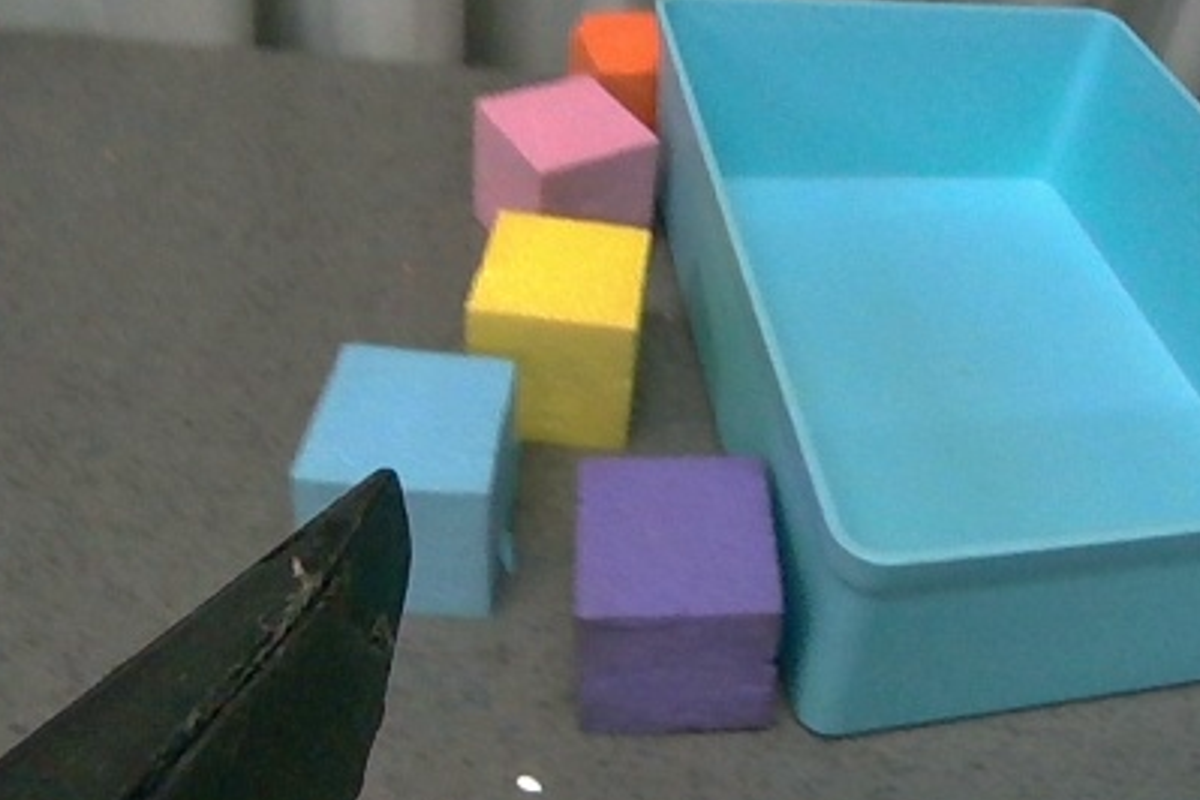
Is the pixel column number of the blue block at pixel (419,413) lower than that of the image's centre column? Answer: yes
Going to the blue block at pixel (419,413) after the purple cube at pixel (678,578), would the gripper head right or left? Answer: left
